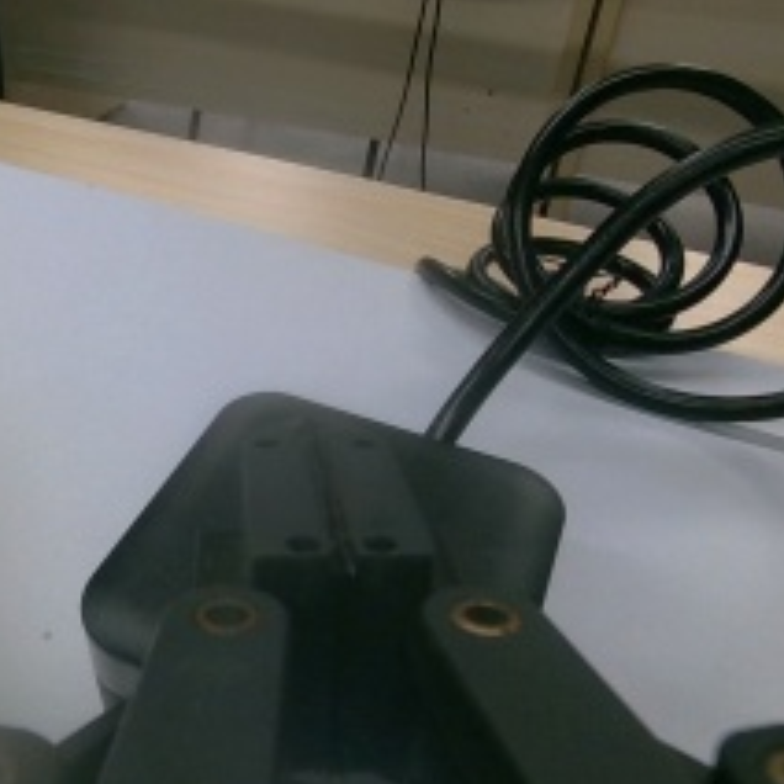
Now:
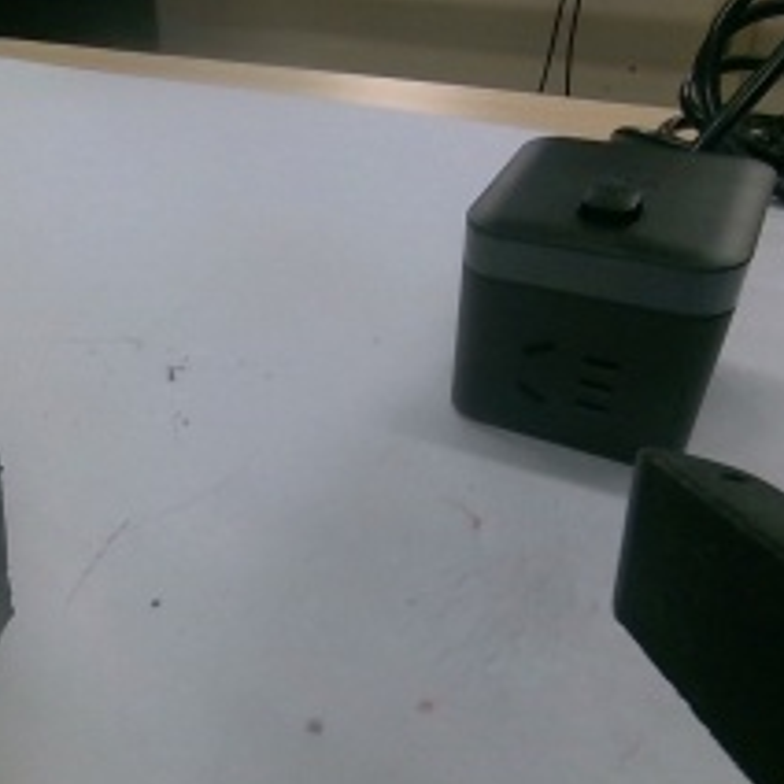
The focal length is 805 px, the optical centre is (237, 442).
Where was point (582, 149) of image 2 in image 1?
[296, 434]
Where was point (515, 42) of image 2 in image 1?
[377, 56]
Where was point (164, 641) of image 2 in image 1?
out of view
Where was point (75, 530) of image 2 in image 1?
out of view
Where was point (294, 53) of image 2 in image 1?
[150, 53]
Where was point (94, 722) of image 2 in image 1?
out of view
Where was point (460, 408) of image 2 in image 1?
out of view
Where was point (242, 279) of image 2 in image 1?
out of view
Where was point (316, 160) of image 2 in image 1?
[52, 286]
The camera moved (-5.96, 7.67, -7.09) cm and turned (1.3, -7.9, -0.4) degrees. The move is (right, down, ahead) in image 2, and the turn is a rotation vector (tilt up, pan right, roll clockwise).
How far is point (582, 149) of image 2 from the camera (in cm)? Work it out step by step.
Match in image 1: (296, 434)
Lens distortion: small
Corrected for the turn = (296, 434) rotated by (-1.3, 7.9, 0.4) degrees = (409, 453)
Disparity in y = 453 − 149 = 304 px
Pixels from centre = 453 − 442 = 11 px
Depth = (focal length × move down − pixels from centre × move ahead) / disparity = (805 × 7.67 − 11 × (-7.09)) / 304 = (6174.35 − (-77.99)) / 304 = 6252.34 / 304 = 20.6 cm
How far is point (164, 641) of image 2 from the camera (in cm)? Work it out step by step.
Match in image 1: out of view, so can't triangulate
Depth ≈ 17.2 cm
